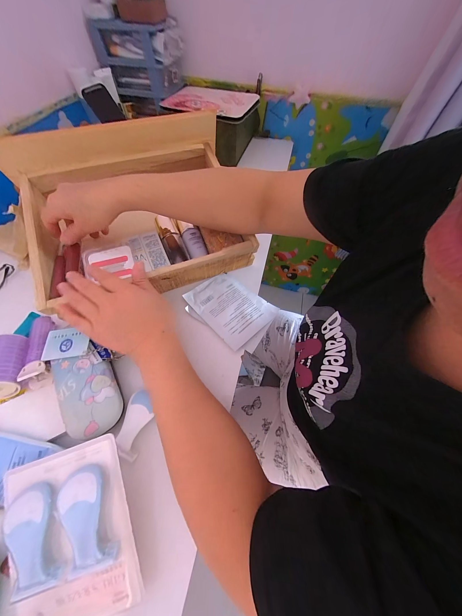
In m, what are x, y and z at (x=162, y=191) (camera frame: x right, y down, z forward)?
(-0.090, -0.154, 0.269)

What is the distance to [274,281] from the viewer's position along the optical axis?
117.9cm

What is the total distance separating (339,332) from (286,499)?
0.183 m

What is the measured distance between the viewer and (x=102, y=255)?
12.64 inches

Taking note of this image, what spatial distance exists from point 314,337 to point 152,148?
423 mm

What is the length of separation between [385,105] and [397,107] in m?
0.039

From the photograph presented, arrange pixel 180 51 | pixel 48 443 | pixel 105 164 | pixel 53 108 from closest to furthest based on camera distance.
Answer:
1. pixel 48 443
2. pixel 105 164
3. pixel 53 108
4. pixel 180 51

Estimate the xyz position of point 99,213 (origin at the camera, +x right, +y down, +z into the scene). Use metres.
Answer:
(-0.174, -0.125, 0.268)

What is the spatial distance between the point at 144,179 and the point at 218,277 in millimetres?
177

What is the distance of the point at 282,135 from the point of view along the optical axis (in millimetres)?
641

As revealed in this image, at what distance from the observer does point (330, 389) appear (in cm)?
23.0

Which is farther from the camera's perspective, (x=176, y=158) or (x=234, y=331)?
(x=176, y=158)

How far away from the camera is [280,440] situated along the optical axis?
42.1 cm

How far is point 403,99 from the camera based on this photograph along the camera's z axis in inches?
20.29

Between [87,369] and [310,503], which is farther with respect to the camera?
[87,369]

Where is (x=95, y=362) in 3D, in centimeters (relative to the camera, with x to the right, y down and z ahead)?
(-16.9, 6.8, 25.3)

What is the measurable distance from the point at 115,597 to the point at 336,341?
31.9cm

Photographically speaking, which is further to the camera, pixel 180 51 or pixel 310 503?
pixel 180 51

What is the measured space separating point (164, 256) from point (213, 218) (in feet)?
0.347

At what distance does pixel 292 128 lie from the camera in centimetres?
62.0

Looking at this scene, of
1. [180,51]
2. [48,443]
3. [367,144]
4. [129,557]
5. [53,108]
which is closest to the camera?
[129,557]

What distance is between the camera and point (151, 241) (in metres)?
0.344

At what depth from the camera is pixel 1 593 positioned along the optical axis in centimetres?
17.6
